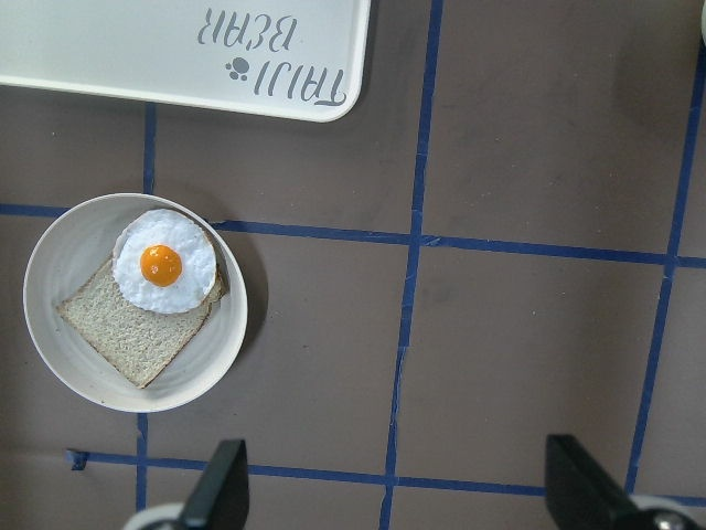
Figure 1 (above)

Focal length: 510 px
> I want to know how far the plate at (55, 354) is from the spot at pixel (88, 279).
About 78 millimetres
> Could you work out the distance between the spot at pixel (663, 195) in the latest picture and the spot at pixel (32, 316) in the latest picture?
About 584 millimetres
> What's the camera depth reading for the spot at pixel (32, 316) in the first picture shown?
About 461 millimetres
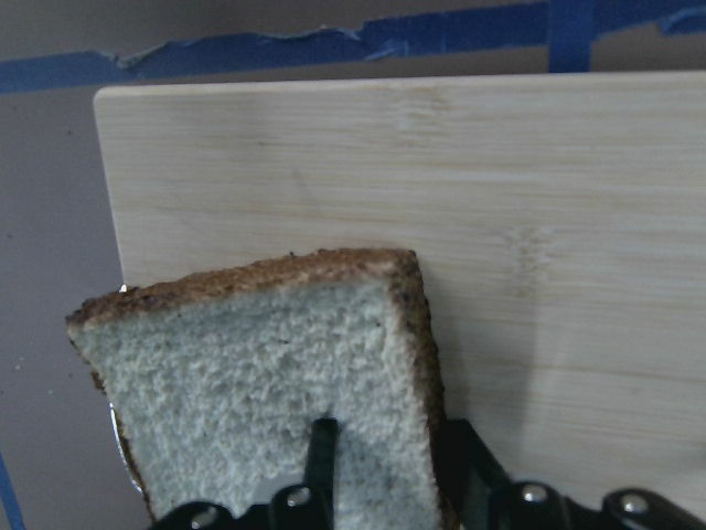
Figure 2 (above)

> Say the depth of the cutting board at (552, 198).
About 136 millimetres
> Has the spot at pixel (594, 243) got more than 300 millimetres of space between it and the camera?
Nope
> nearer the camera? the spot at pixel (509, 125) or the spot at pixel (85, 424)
The spot at pixel (509, 125)
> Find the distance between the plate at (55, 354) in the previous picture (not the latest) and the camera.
About 471 millimetres
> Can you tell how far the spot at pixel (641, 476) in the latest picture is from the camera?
About 152 millimetres
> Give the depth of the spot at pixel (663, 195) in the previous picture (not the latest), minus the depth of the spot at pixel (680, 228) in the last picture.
339 millimetres
